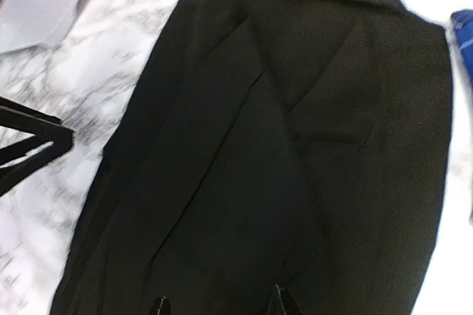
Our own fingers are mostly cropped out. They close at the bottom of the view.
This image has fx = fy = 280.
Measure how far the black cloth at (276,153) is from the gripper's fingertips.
11.6 cm
